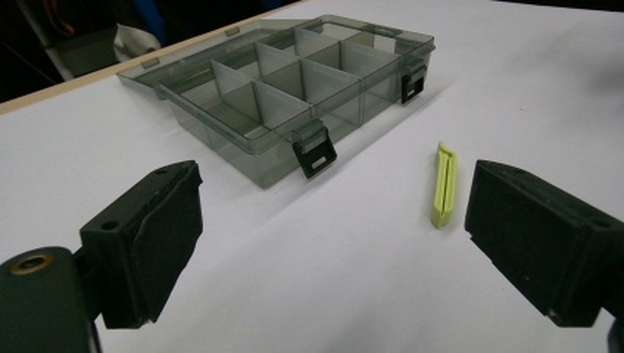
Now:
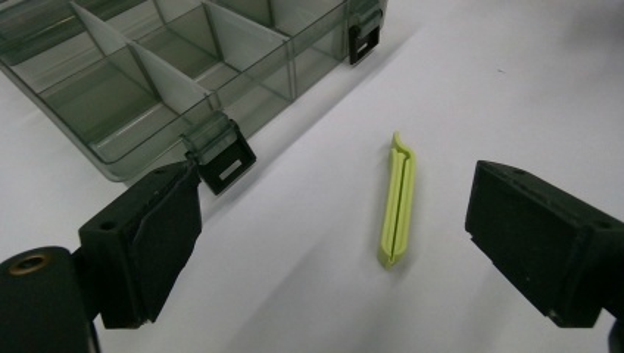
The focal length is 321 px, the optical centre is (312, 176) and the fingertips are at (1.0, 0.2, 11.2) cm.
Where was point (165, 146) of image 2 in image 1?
[277, 139]
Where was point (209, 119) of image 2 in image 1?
[309, 123]
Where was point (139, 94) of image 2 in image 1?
[246, 120]
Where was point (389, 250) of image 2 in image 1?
[440, 208]
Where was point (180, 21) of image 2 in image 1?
[276, 74]
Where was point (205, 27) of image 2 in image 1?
[297, 76]
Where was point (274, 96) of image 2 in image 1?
[345, 123]
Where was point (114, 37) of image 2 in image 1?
[240, 79]
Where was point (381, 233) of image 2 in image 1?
[434, 200]
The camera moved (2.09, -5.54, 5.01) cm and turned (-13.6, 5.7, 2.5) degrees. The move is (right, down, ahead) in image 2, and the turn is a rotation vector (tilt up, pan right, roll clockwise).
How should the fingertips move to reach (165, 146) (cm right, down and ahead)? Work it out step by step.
Match in image 1: (277, 139)
Lens distortion: small
Corrected for the turn = (277, 139) rotated by (13.6, -5.7, -2.5) degrees = (238, 59)
Disparity in y = 59 - 146 = -87 px
Pixels from centre = 59 - 176 = -117 px
Depth = (focal length * move down - pixels from centre * move ahead) / disparity = (321 * (-5.54) - (-117) * 5.01) / (-87) = (-1778.34 - (-586.17)) / (-87) = -1192.17 / (-87) = 13.7 cm
Right of the camera = (x - centre x) * depth / focal length = (165 - 312) * 13.7 / 321 = -6.3 cm
Down from the camera = (y - centre y) * depth / focal length = (146 - 176) * 13.7 / 321 = -1.3 cm
From the fingertips = (right, down, depth) - fingertips = (-6.3, -1.3, 13.7) - (1.0, 0.2, 11.2) = (-7.3, -1.5, 2.5) cm
Between the fingers? no
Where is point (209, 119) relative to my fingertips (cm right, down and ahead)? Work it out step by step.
Match in image 1: (309, 123)
Lens distortion: small
Corrected for the turn = (309, 123) rotated by (13.6, -5.7, -2.5) degrees = (271, 40)
Disparity in y = 40 - 119 = -79 px
Pixels from centre = 40 - 176 = -136 px
Depth = (focal length * move down - pixels from centre * move ahead) / disparity = (321 * (-5.54) - (-136) * 5.01) / (-79) = (-1778.34 - (-681.36)) / (-79) = -1096.98 / (-79) = 13.9 cm
Right of the camera = (x - centre x) * depth / focal length = (209 - 312) * 13.9 / 321 = -4.5 cm
Down from the camera = (y - centre y) * depth / focal length = (119 - 176) * 13.9 / 321 = -2.5 cm
From the fingertips = (right, down, depth) - fingertips = (-4.5, -2.5, 13.9) - (1.0, 0.2, 11.2) = (-5.5, -2.7, 2.7) cm
Between the fingers? no
